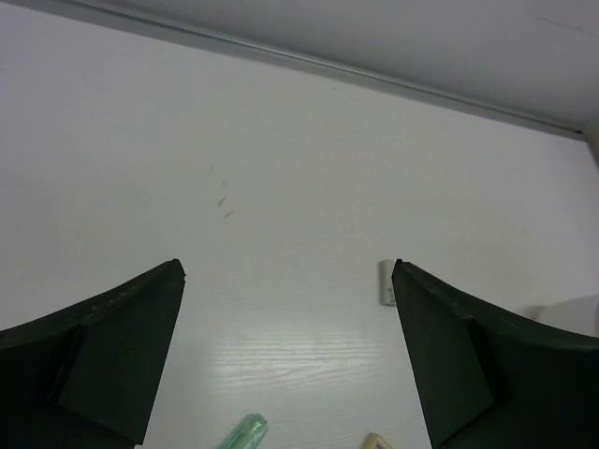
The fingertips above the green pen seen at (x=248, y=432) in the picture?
Yes.
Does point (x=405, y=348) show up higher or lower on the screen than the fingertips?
Point (x=405, y=348) is lower in the camera image.
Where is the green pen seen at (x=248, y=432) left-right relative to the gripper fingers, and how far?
4.2 cm left, approximately.
